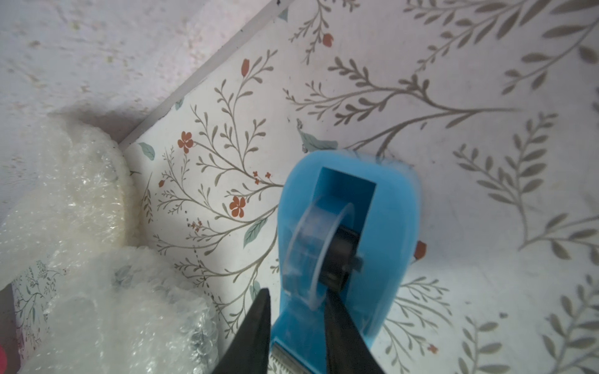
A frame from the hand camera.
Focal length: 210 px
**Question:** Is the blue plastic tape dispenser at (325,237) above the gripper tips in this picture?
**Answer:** yes

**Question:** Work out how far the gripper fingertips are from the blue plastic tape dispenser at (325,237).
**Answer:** 1.5 in

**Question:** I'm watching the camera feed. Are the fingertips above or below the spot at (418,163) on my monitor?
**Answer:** below

